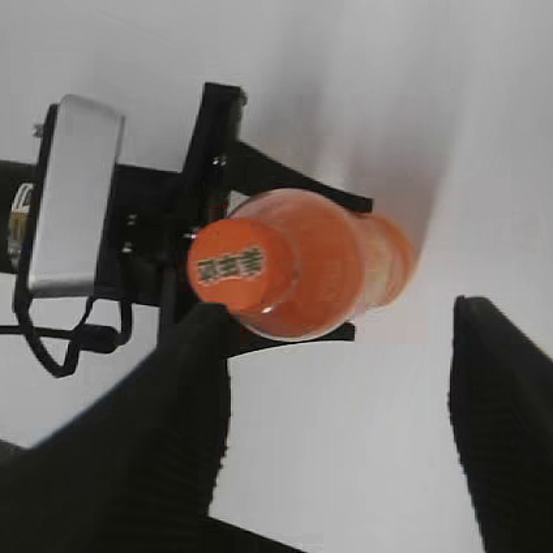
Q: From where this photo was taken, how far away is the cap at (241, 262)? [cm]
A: It's about 20 centimeters away.
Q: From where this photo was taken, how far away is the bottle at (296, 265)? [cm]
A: It's about 21 centimeters away.
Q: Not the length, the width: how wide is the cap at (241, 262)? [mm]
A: I'd say 34 millimeters.
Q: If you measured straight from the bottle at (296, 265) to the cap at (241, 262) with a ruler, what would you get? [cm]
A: Just about 2 centimeters.
